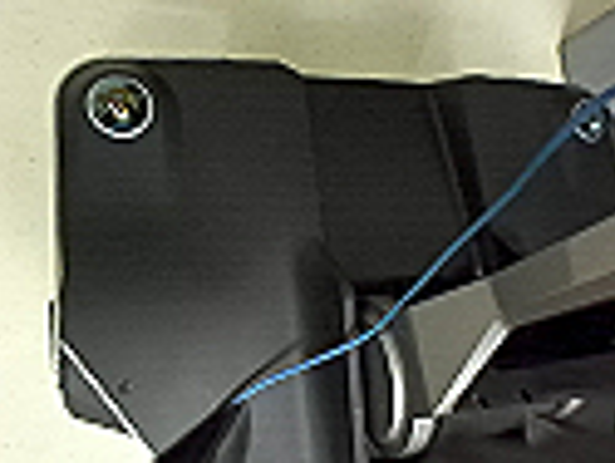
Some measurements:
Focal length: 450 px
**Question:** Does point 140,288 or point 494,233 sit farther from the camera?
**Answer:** Point 494,233.

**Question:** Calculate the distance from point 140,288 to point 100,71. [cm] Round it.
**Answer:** 19 centimeters.

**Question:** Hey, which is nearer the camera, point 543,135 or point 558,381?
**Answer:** Point 558,381.

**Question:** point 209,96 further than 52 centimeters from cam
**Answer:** No.

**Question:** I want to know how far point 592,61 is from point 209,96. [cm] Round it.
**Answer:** 82 centimeters.

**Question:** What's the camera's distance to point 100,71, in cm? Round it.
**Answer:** 38 centimeters.

